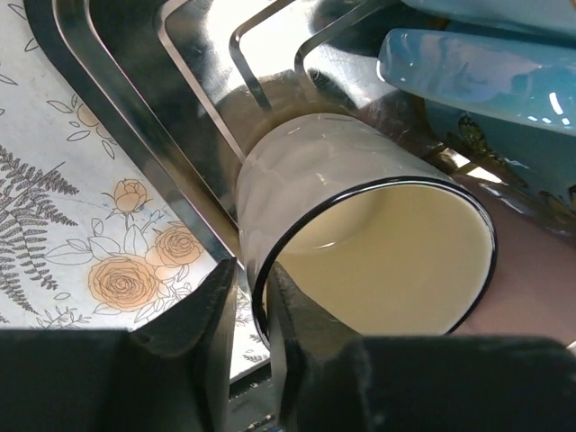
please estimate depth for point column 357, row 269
It's 18.7 cm away.

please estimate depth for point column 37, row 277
It's 20.1 cm away.

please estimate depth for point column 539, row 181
It's 13.8 cm away.

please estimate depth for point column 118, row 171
It's 18.4 cm away.

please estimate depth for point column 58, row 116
It's 16.5 cm away.

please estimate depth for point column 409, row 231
It's 17.3 cm away.

